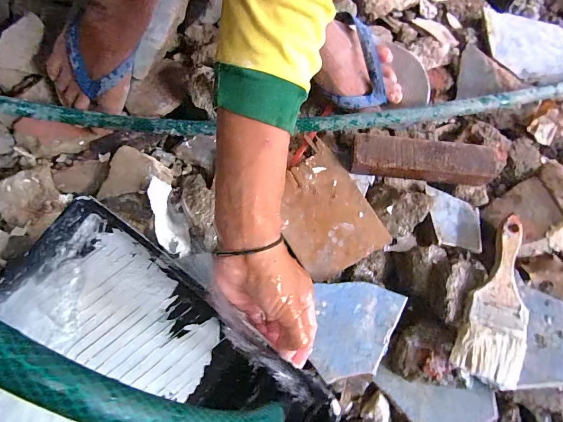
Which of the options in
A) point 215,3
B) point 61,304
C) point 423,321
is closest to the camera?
point 61,304

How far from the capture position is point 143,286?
38.0cm

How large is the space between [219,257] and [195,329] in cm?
12.6

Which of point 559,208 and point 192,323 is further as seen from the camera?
point 559,208

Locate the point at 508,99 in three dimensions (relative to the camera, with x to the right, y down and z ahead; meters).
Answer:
(0.297, -0.146, 0.467)

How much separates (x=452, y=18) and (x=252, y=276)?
55.4 cm

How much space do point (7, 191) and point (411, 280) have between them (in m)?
0.53

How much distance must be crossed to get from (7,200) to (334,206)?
0.42 meters

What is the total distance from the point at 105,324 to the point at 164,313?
66mm

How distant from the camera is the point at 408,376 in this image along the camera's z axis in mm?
394

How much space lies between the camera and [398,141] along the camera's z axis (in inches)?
17.89

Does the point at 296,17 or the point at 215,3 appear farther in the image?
the point at 215,3

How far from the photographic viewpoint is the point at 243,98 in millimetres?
262

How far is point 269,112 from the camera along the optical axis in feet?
0.87

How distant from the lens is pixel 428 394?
0.40 meters

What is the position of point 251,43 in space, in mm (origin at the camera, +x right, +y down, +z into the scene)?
(-23, -123, 252)

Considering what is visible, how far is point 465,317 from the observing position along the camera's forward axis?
1.302ft

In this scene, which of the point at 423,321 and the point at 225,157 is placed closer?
the point at 225,157

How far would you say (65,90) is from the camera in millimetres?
429

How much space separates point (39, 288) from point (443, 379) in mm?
455

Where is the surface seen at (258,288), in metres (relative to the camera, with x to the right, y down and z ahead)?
(-0.020, 0.064, 0.283)

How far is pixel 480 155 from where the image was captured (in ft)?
1.53

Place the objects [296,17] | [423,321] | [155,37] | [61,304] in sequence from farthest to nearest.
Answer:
1. [155,37]
2. [423,321]
3. [61,304]
4. [296,17]
